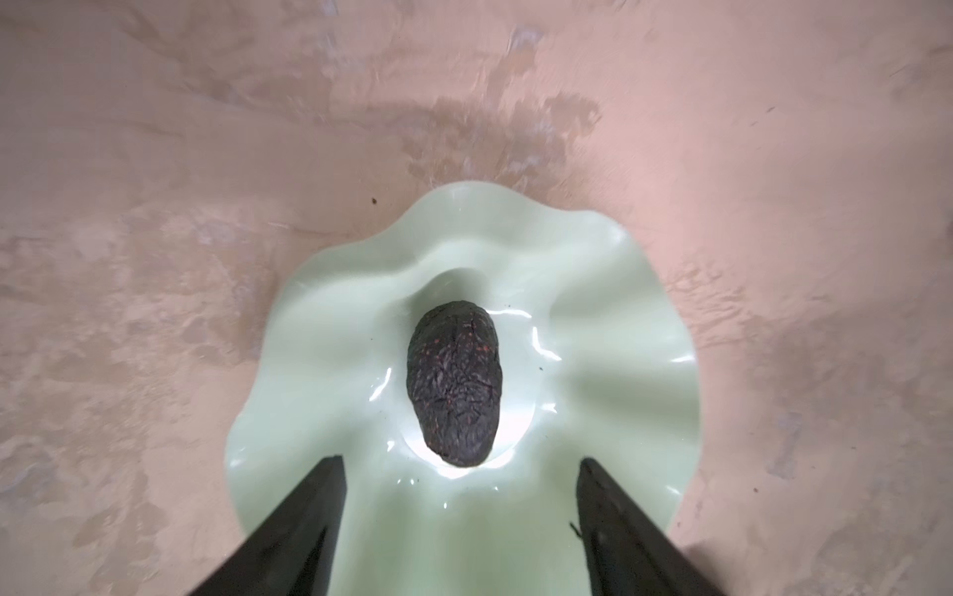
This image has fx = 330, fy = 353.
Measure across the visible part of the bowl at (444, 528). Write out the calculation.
Real size ≈ 21.3 cm
Edges: (252, 388), (698, 388)
Size in the image = 698 - 252 = 446 px
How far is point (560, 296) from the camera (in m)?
0.191
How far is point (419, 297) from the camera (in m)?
0.197
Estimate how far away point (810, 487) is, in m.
0.282
